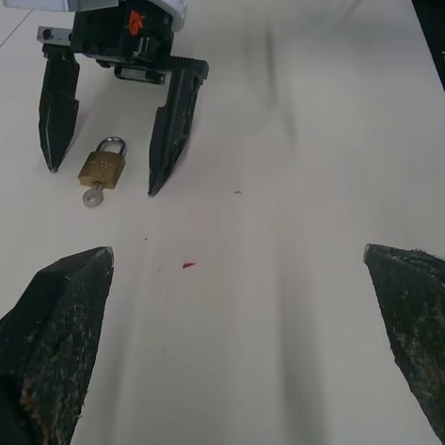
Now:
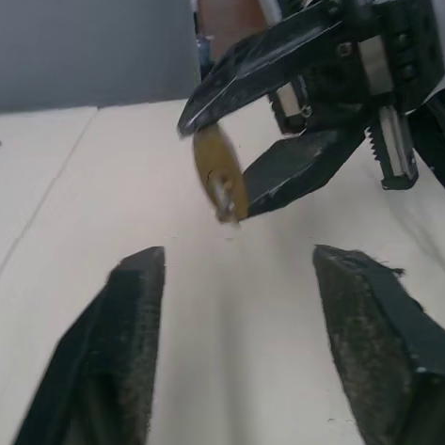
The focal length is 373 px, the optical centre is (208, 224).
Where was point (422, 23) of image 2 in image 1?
out of view
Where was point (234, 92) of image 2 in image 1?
moved
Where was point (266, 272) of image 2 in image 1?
[231, 88]
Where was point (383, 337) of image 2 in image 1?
on the gripper
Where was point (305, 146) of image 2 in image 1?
moved
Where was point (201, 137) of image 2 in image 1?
moved
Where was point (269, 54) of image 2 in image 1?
moved
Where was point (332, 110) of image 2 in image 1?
out of view
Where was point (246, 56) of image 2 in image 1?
moved
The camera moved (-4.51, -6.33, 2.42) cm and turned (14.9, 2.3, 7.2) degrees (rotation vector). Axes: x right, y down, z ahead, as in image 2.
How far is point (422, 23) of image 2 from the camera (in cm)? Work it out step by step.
Same point in image 1: out of view, so can't triangulate
Depth by eye: about 12.4 cm
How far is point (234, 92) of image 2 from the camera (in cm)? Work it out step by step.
Same point in image 1: it moved, so can't triangulate
Depth by eye: about 10.2 cm
